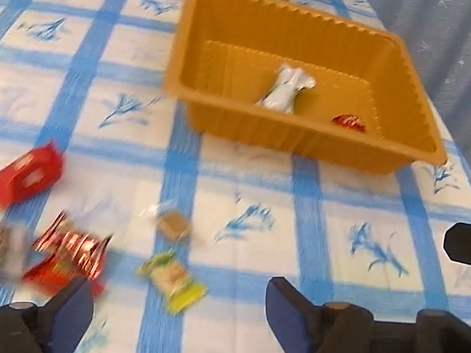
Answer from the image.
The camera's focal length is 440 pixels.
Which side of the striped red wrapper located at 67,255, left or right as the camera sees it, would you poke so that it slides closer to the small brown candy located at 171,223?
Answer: left
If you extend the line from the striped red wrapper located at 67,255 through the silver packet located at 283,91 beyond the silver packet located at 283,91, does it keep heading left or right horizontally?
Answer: right
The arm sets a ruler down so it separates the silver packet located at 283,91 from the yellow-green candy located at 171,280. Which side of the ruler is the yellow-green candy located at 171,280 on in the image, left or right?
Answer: left
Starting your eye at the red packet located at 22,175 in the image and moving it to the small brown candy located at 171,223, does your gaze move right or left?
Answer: right
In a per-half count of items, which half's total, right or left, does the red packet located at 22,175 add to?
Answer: left
